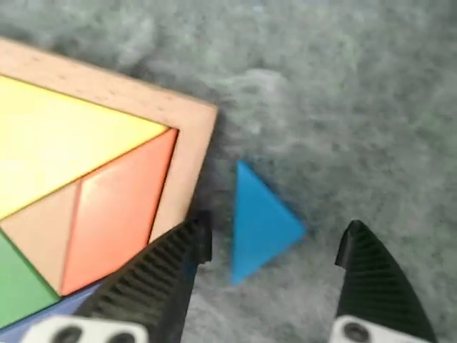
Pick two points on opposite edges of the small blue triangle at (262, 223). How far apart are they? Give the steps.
Actual size ≈ 2.6 cm
Opposite edges: (233, 222), (304, 226)
Apparent size = √((304 - 233)² + (226 - 222)²) = 71 px
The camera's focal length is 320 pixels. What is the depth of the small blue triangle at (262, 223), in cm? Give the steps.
Depth = focal length × actual size / apparent size = 320 × 2.6 / 71 = 11.7 cm
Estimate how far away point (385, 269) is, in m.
0.095
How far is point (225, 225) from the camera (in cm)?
12.4
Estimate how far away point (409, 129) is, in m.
0.113
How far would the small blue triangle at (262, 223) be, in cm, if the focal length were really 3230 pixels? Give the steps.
Depth = focal length × actual size / apparent size = 3230 × 2.6 / 71 = 118.3 cm
